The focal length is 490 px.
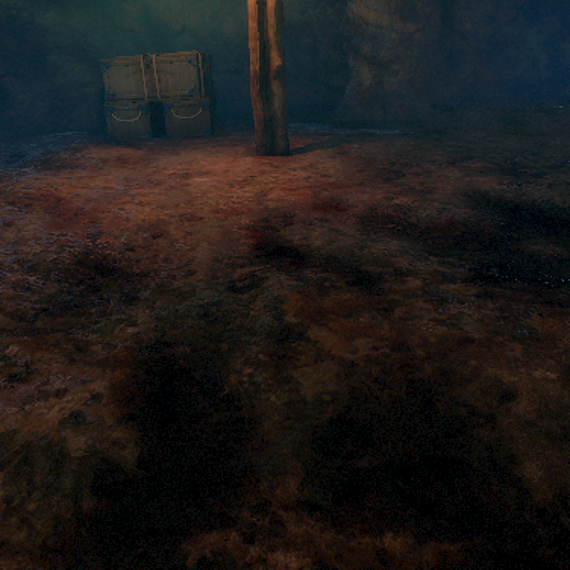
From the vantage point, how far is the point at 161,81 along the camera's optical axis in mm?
9362

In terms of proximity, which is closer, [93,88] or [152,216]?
[152,216]

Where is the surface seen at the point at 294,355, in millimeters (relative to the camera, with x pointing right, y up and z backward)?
(39, -331, -2490)

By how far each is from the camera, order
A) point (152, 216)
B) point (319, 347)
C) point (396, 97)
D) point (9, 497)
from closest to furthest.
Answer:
1. point (9, 497)
2. point (319, 347)
3. point (152, 216)
4. point (396, 97)

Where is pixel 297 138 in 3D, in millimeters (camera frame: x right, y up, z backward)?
(228, 2789, -8895)

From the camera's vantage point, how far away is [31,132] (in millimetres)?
11393

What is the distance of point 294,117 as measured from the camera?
38.8 feet

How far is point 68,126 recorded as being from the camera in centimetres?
1149

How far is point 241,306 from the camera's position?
118 inches

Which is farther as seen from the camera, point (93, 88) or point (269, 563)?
point (93, 88)

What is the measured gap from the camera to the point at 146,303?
3165 millimetres

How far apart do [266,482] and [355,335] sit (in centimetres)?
95

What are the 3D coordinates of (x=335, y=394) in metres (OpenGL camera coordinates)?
(0.21, -0.47, -2.26)

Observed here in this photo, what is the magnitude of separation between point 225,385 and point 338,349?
1.93ft

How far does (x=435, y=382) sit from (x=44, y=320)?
2.28 meters

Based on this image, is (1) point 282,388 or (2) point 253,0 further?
(2) point 253,0

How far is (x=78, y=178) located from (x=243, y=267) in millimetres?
3933

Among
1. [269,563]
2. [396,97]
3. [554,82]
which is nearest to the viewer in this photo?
[269,563]

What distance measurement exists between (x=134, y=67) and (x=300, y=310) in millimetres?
8493

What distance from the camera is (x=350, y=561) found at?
1.64 metres

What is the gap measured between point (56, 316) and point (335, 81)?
1070 centimetres

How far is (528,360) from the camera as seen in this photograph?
2382 mm

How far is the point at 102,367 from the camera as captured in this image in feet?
8.20
